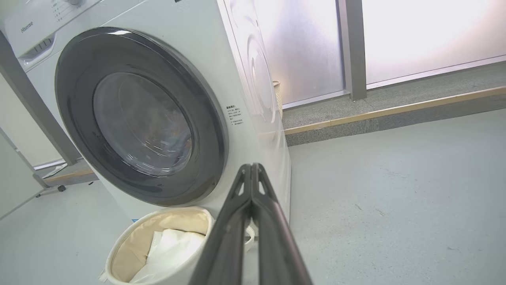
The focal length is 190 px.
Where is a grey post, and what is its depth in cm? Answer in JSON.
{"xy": [353, 47], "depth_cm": 111.9}
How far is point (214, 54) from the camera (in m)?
0.397
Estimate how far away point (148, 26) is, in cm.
39.2
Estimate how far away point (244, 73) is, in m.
0.444
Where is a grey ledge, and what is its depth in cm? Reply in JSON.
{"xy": [415, 85], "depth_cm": 117.0}
